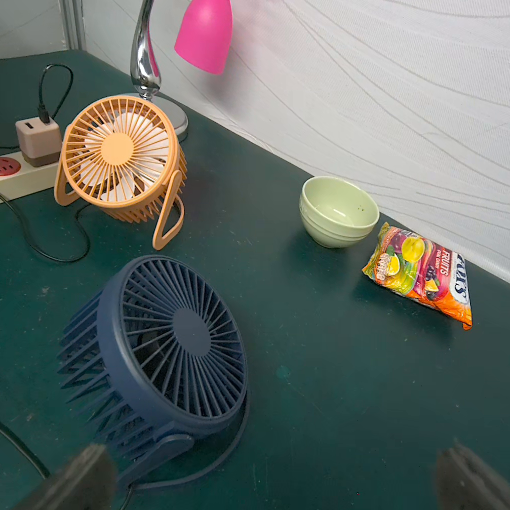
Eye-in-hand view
Is the candy bag @ (x=414, y=267) beyond where the jaws end up after a 30 cm advance along their pointing direction? Return a boolean.
Answer:
true
Which horizontal and vertical shift centers the end effector on the orange fan @ (x=123, y=161)? Tell me briefly.
Answer:
Correction is 17.0 cm left and 2.3 cm up.
From the fingertips, how far forward (along the gripper axis) is the orange fan @ (x=123, y=161)? Tell me briefly.
Answer:
33.8 cm more.
By how much should the gripper move forward to bring its tips level with the blue desk fan @ (x=154, y=360)? Tell me briefly.
Answer:
10.9 cm or so.
left shift needed to align gripper with the blue desk fan @ (x=154, y=360)? Return a boolean.
Answer:
true
